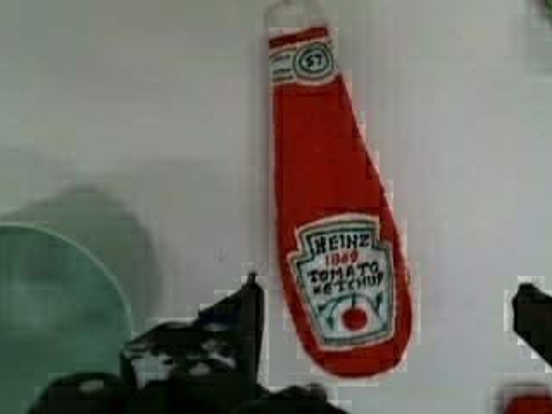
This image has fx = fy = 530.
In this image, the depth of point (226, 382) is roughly 9.8 centimetres.
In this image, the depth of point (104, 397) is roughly 9.2 centimetres.
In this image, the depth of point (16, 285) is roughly 31.5 centimetres.
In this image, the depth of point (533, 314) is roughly 14.9 centimetres.
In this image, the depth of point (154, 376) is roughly 10.6 centimetres.
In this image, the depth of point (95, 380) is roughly 9.7 centimetres.
